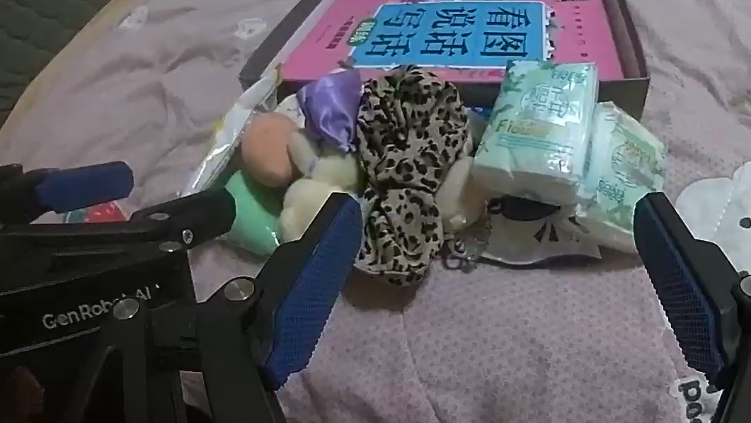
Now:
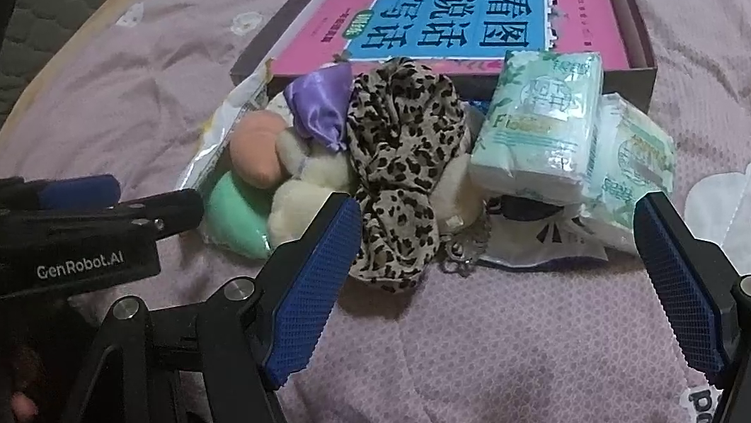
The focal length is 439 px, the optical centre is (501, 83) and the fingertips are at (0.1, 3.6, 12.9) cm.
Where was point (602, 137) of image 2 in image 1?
[596, 142]
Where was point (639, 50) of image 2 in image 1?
[633, 61]
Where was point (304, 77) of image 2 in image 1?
[315, 82]
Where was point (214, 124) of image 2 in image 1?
[226, 124]
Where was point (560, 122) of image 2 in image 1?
[558, 127]
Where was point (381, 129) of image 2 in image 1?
[390, 132]
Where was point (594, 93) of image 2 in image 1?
[590, 100]
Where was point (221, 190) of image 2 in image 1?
[231, 188]
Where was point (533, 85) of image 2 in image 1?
[533, 92]
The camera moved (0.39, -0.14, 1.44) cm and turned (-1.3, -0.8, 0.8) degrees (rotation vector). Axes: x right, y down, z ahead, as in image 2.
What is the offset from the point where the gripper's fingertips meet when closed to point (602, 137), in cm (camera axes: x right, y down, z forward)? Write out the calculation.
Same point in image 1: (596, 142)
Lens distortion: small
Corrected for the turn = (596, 142) rotated by (1.3, 0.8, -0.8) degrees = (603, 131)
Shift in y = 131 - 137 = -6 px, too small to triangulate
Estimated depth ~ 21.2 cm
Right of the camera ~ 5.0 cm
Down from the camera ~ 2.7 cm
From the fingertips = (right, down, depth) - fingertips = (5.0, 2.7, 21.2) - (0.1, 3.6, 12.9) = (4.9, -0.9, 8.3) cm
Would closing now pinch that exact spot? no
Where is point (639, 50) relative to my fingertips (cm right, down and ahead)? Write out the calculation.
Same point in image 1: (633, 61)
Lens distortion: small
Corrected for the turn = (633, 61) rotated by (1.3, 0.8, -0.8) degrees = (640, 49)
Shift in x = 640 - 639 = 1 px, too small to triangulate
Estimated depth ~ 29.6 cm
Right of the camera ~ 9.7 cm
Down from the camera ~ -2.3 cm
From the fingertips = (right, down, depth) - fingertips = (9.7, -2.3, 29.6) - (0.1, 3.6, 12.9) = (9.6, -5.9, 16.7) cm
Would closing now pinch that exact spot? no
